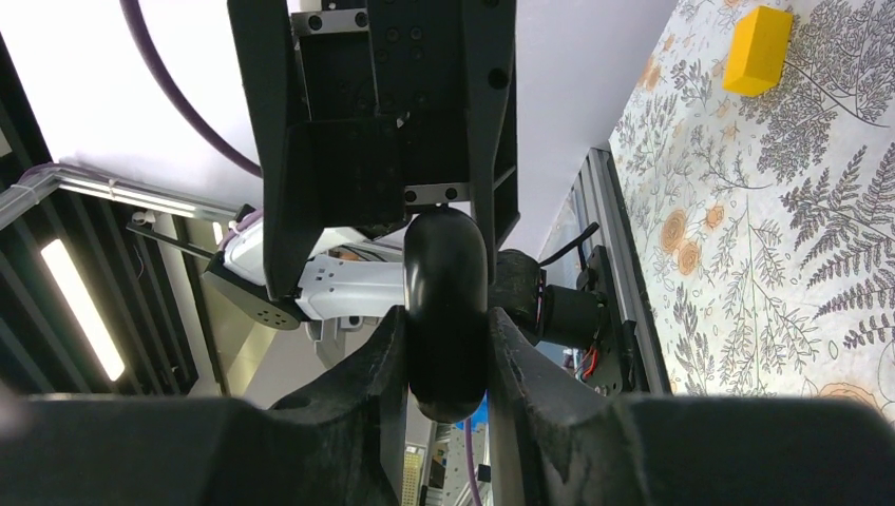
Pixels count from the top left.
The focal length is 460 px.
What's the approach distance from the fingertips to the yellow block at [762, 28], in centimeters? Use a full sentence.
Along the gripper's pointing direction, the yellow block at [762, 28] lies ahead of the fingertips by 23.4 cm.

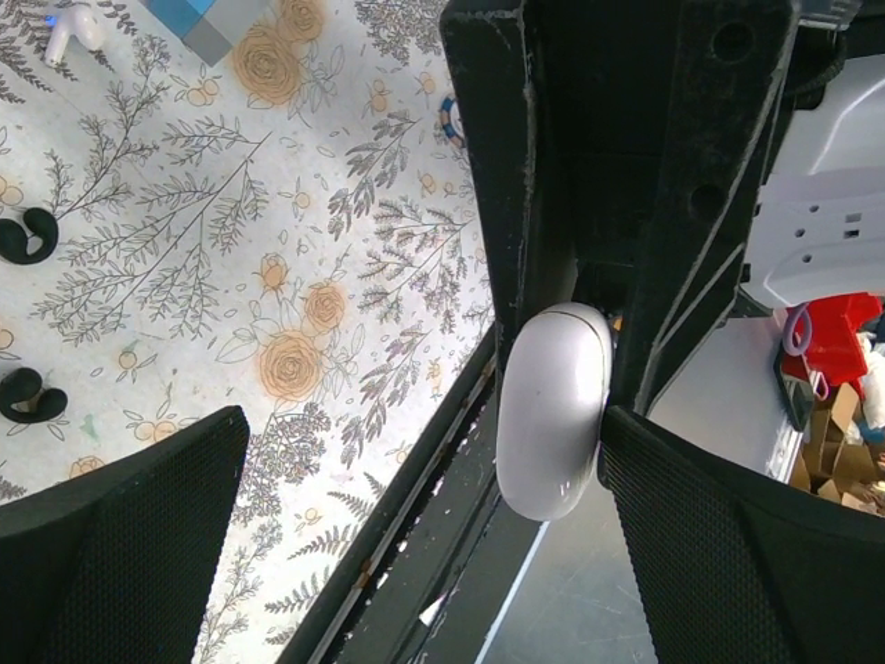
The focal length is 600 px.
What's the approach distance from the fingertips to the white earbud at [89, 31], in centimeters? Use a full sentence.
Along the gripper's pointing direction, the white earbud at [89, 31] lies ahead of the fingertips by 20.7 cm.

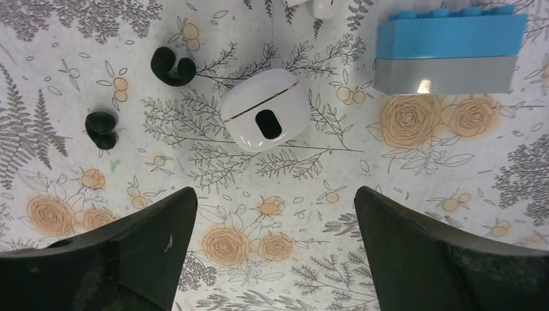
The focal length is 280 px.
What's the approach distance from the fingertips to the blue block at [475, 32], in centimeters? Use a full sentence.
Along the gripper's pointing direction, the blue block at [475, 32] lies ahead of the fingertips by 5.6 cm.

